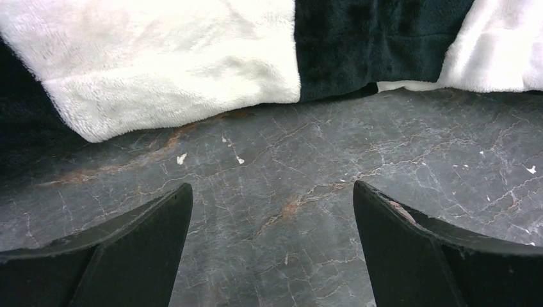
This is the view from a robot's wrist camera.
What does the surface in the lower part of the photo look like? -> Dark grey, scuffed, with rusty-brown streaks
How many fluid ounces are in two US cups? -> 16 fluid ounces
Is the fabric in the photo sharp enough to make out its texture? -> Yes, its fuzzy texture is visible
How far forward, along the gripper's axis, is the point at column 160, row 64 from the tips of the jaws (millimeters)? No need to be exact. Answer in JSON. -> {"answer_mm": 59}
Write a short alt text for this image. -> Two dark gripper fingers point toward soft black and white fabric on a worn grey surface.
